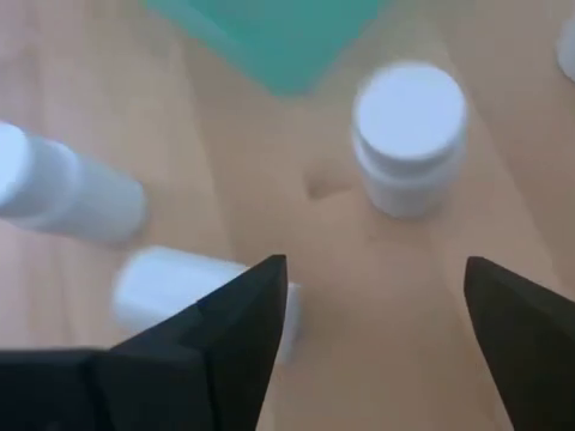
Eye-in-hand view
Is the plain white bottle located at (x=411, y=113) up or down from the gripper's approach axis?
Up
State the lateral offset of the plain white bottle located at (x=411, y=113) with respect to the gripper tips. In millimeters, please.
Right: 12 mm
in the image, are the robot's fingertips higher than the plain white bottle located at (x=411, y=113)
No
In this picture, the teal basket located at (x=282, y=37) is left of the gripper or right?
Left
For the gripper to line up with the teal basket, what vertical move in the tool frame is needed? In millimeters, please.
Up: 74 mm
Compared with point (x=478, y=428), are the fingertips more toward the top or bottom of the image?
Top
